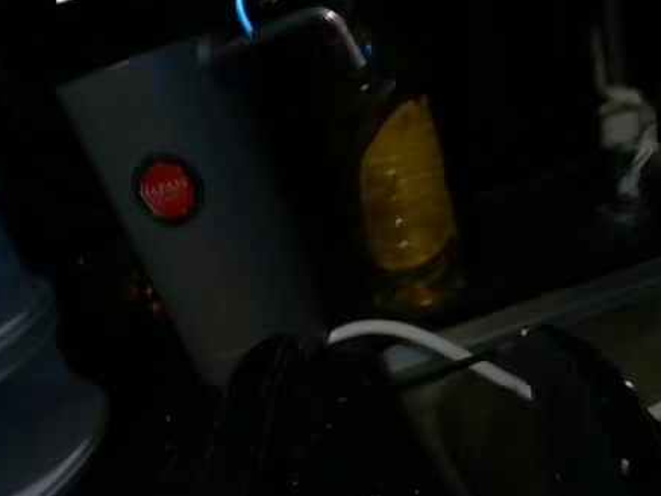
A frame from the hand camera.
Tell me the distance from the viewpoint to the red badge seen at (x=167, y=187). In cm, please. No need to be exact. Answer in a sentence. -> Relative to the camera, the red badge seen at (x=167, y=187) sits at a depth of 38 cm.
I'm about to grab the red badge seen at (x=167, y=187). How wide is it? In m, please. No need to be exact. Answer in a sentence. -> The red badge seen at (x=167, y=187) has a width of 0.04 m.
